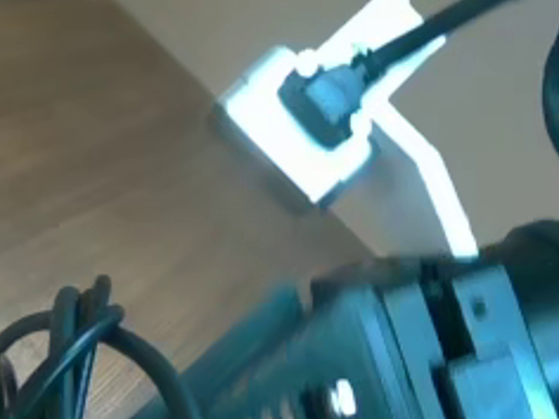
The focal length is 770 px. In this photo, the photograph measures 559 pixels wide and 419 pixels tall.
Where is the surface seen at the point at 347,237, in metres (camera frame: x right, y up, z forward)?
(0.078, -0.034, 0.931)

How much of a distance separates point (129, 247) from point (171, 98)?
270 mm

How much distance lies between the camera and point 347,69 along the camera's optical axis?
0.196m

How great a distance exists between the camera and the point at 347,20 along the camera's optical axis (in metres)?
0.868

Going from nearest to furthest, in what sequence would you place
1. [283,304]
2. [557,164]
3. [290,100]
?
1. [290,100]
2. [283,304]
3. [557,164]

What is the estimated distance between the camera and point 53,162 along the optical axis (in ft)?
2.215

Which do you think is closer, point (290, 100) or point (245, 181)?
point (290, 100)

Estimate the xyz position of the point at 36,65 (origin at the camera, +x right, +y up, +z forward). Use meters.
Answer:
(-0.246, 0.146, 0.753)

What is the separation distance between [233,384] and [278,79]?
0.077 meters

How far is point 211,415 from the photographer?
0.171m

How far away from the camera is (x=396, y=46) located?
0.636ft

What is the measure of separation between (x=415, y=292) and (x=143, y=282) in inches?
19.81

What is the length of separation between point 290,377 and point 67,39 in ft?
2.393

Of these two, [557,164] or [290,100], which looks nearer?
[290,100]

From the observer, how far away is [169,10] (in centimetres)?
93.8

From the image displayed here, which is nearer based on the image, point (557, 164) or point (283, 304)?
point (283, 304)

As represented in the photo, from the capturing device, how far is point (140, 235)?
688 millimetres

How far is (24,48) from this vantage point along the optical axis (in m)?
0.756

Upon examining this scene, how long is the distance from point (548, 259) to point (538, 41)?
0.662 m

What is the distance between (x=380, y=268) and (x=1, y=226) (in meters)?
0.465

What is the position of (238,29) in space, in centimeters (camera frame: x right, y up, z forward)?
(-5.2, 21.5, 91.6)

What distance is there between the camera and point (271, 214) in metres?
0.855

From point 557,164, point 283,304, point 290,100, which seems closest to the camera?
point 290,100
